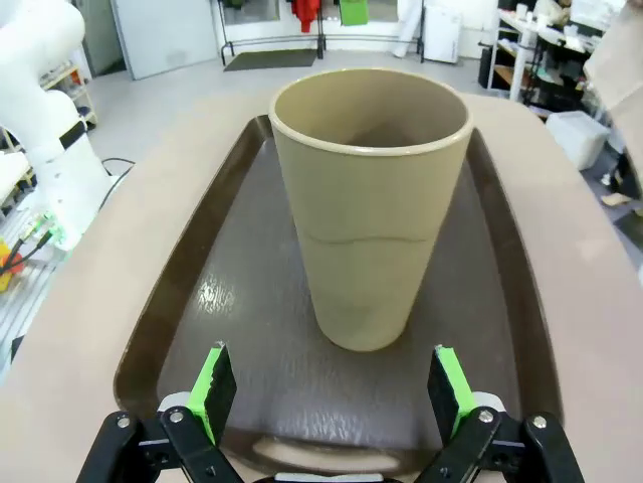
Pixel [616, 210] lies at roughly 5.4 feet from the camera.
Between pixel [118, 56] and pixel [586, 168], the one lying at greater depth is pixel [118, 56].
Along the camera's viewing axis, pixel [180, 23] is 10.3 feet out.
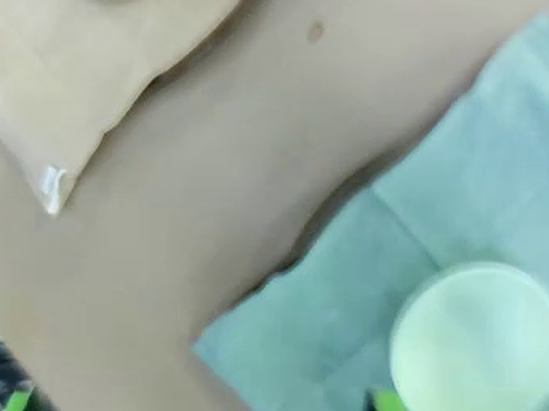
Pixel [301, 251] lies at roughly 1.3 feet from the camera.
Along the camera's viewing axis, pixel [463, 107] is 1.2 feet out.
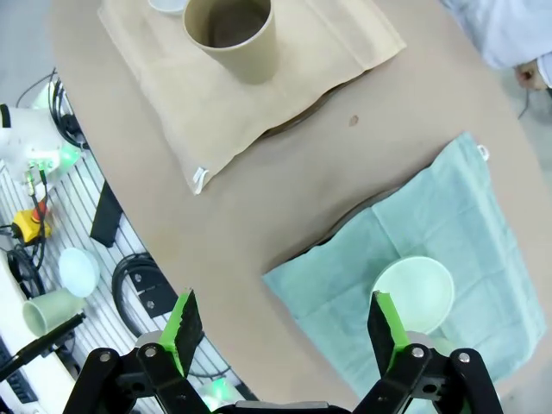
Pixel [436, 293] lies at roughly 1.2 feet from the camera.
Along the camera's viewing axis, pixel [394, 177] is 1.3 feet out.
